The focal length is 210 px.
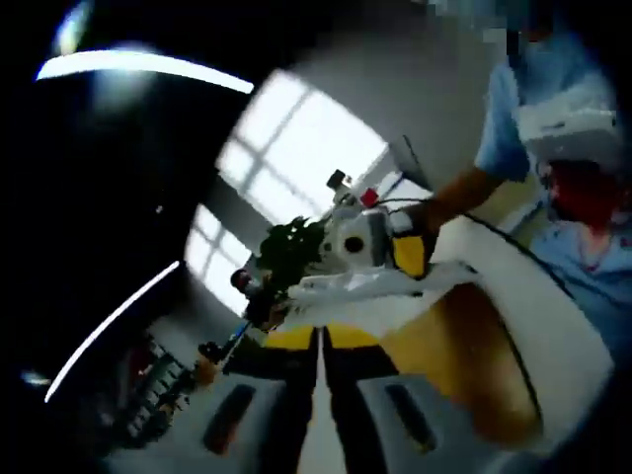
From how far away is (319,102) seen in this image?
6.767 feet

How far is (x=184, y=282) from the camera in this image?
4.040 meters

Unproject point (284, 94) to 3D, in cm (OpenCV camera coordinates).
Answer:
(-46.3, -173.4, 209.8)

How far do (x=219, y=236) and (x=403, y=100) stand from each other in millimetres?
3322

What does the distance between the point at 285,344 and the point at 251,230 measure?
3.055 meters

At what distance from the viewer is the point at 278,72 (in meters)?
1.979

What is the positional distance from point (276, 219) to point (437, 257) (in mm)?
2594

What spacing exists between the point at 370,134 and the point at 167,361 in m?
5.570

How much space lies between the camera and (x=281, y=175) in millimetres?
2538

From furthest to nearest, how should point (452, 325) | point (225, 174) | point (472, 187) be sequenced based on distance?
point (225, 174) > point (472, 187) > point (452, 325)

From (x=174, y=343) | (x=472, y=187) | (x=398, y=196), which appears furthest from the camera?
(x=174, y=343)

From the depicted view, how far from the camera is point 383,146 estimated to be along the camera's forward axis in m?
2.105

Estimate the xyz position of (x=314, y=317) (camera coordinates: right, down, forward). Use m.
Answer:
(-0.029, 0.311, 0.732)

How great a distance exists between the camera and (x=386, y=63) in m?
1.641

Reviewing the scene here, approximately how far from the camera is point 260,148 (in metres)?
2.464

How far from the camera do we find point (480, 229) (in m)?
0.286

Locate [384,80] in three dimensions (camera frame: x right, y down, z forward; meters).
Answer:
(0.691, -1.710, 1.746)

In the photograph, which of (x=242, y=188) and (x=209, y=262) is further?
(x=209, y=262)

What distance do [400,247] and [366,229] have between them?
9.3cm

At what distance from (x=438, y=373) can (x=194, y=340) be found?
5341 mm

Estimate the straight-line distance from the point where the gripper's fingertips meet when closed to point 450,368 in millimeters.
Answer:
166

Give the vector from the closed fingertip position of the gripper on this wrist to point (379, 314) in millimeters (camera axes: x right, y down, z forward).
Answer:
(123, 117, 276)

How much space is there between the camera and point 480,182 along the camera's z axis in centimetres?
29.4

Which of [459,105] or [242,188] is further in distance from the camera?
[242,188]

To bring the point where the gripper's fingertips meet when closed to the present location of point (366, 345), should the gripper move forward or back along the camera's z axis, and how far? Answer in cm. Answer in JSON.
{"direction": "back", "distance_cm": 4.1}

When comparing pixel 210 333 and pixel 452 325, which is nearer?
pixel 452 325

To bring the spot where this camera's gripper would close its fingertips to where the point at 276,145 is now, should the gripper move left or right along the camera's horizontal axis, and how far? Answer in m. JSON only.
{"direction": "left", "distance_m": 0.571}
